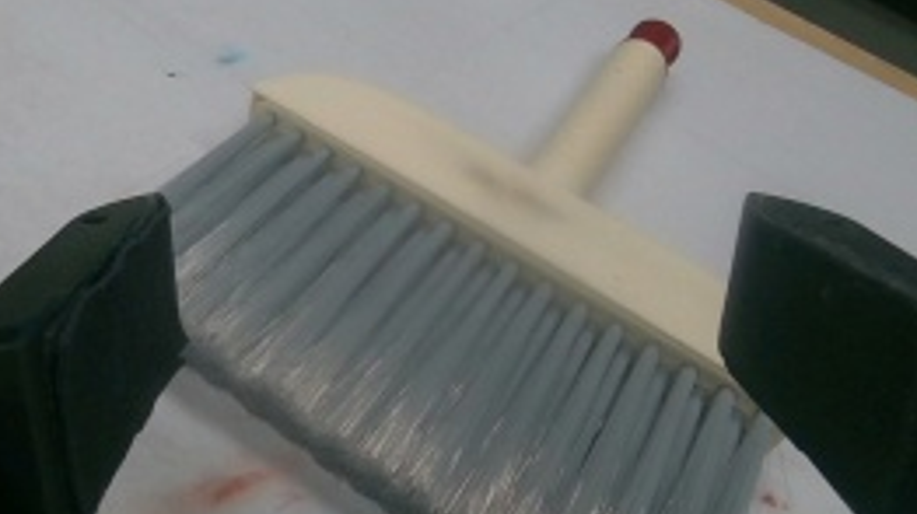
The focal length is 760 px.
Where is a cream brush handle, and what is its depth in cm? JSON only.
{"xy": [607, 113], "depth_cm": 25.6}
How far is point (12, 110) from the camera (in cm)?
20.9
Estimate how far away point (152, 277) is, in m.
0.088
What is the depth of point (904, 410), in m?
0.070
